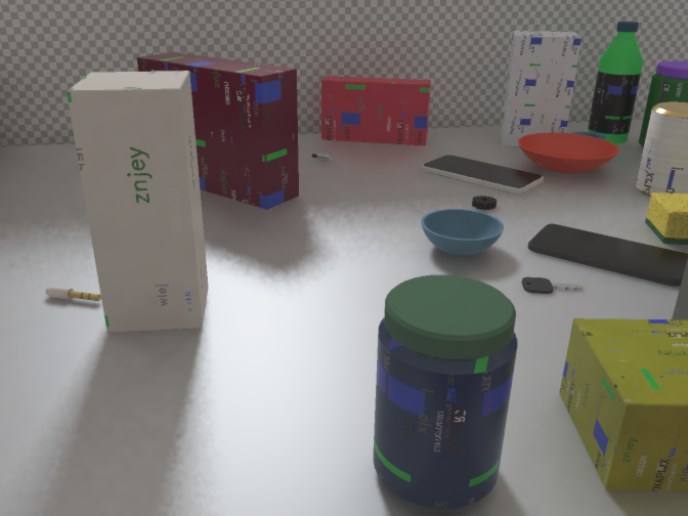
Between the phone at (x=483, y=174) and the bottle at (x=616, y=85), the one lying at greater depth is the bottle.
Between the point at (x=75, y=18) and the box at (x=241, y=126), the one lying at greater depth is the point at (x=75, y=18).
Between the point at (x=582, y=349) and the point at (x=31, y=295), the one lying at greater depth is the point at (x=31, y=295).
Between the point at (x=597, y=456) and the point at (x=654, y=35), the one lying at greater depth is the point at (x=654, y=35).
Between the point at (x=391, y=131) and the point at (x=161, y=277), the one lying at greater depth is the point at (x=391, y=131).
